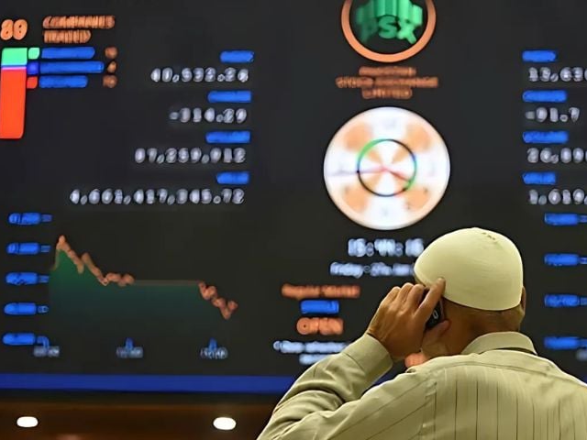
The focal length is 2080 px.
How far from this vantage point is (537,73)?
523 centimetres

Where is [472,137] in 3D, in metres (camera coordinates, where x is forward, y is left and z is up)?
(5.17, -0.45, 0.20)

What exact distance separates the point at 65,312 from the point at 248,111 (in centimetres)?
70

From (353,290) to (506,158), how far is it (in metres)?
0.52

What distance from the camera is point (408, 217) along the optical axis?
5.09m

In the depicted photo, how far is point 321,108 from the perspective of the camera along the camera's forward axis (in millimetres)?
5268

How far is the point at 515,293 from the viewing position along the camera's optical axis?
9.54ft

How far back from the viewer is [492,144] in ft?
16.9

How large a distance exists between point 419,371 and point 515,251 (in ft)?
1.19

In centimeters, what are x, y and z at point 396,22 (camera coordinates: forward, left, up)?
(534, -27, 51)

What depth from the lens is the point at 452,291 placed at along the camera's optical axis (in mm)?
2876

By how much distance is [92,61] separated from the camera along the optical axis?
5.45m

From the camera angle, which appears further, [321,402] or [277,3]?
[277,3]

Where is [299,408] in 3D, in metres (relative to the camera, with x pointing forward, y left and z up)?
(2.86, -0.01, -0.26)

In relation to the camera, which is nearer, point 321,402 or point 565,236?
point 321,402

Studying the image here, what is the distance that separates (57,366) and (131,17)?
39.5 inches

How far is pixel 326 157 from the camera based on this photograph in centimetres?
521

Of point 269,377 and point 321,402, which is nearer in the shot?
point 321,402

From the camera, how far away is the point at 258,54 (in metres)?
5.37

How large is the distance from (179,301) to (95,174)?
44cm

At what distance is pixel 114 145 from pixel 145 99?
15 centimetres
